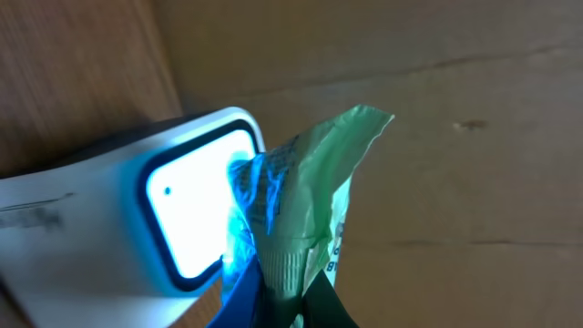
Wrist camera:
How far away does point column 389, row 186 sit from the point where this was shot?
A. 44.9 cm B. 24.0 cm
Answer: B
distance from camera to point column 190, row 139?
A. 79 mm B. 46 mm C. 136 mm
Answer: C
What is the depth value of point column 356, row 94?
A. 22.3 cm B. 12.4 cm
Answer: A
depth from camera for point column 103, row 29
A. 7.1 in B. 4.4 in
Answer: A
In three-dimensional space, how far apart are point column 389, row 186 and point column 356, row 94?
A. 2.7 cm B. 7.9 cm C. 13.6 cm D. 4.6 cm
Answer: B
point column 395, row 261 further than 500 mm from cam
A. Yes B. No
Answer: B
